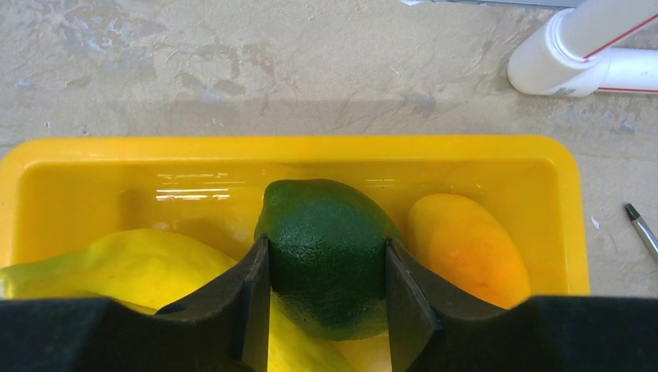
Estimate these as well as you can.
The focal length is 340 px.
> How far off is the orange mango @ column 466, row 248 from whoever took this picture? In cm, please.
15.3
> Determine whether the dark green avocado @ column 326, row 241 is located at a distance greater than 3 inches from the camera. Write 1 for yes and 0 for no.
1
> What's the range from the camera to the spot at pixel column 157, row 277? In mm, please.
147
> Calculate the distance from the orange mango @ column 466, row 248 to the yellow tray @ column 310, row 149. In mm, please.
83
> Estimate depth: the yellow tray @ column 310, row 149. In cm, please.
14.4
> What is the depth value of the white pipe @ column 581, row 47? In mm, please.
163
